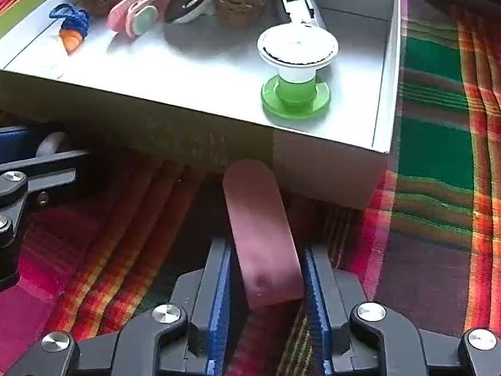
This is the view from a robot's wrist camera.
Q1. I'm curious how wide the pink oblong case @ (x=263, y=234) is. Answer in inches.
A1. roughly 0.7 in

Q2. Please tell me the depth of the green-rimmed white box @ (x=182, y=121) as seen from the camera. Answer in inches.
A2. roughly 5.0 in

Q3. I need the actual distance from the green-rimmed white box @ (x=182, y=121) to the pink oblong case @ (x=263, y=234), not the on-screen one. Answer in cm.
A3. roughly 5.0 cm

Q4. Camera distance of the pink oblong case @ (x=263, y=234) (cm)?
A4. roughly 10.9 cm

